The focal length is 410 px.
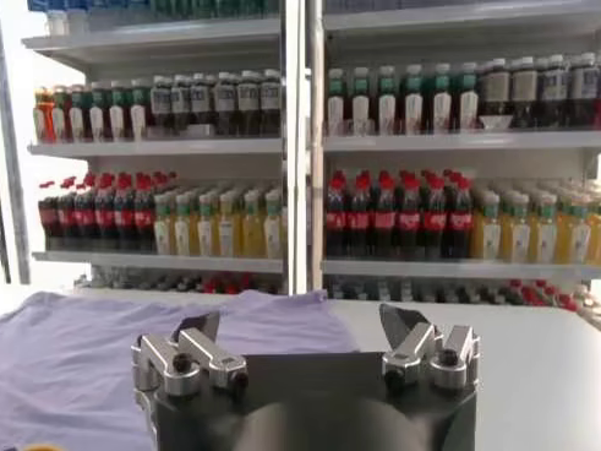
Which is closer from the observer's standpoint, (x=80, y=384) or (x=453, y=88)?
(x=80, y=384)

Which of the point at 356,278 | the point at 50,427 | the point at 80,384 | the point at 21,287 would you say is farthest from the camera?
the point at 356,278

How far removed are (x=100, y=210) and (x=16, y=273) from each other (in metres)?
1.254

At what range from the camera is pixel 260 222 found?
1.242 m

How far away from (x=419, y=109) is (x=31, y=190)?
6.377 feet

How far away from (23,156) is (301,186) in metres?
1.710

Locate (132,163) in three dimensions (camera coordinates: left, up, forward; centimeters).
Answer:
(67.5, 24.8, 161.6)

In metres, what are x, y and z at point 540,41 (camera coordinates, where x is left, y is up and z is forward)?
(-0.781, 0.600, 1.338)

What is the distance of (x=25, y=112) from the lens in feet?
6.496

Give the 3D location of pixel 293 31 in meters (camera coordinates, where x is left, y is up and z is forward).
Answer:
(0.020, 0.491, 1.030)

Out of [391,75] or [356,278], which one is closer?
[391,75]

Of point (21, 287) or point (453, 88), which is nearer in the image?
point (21, 287)

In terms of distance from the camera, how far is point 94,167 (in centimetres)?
166.8

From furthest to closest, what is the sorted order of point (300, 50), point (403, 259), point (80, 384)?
1. point (403, 259)
2. point (300, 50)
3. point (80, 384)

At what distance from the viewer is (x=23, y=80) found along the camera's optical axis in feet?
6.395

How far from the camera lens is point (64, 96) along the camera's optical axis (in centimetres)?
131.7

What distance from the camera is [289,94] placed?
3.438ft

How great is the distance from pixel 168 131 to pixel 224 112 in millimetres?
197

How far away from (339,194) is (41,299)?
779 millimetres

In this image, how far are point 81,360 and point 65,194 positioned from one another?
3.355 ft

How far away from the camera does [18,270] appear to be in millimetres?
2137

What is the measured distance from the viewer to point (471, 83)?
43.95 inches

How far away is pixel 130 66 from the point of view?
1.566 meters
